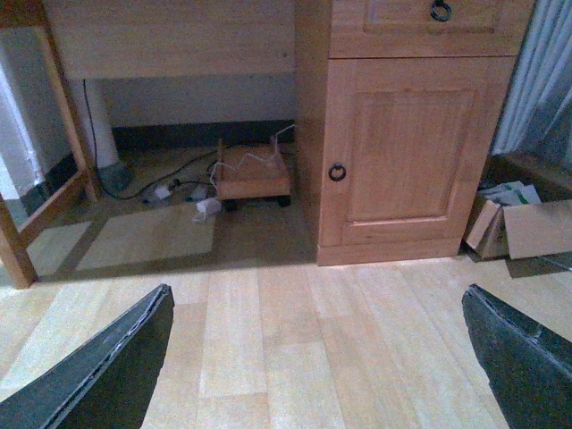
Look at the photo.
Query: Has point column 204, row 379 got more than 0.4 m of space between it and the camera? (Y/N)
Result: Y.
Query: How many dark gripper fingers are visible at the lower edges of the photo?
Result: Two dark gripper fingers are visible.
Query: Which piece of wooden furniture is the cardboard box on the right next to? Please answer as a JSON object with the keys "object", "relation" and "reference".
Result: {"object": "cardboard box", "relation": "next to", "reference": "wooden cabinet"}
Query: How far is point column 524, row 70 from where the picture was taken? Tell me briefly.
Result: That's 1.095 m.
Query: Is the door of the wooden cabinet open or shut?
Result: The door of the wooden cabinet is shut.
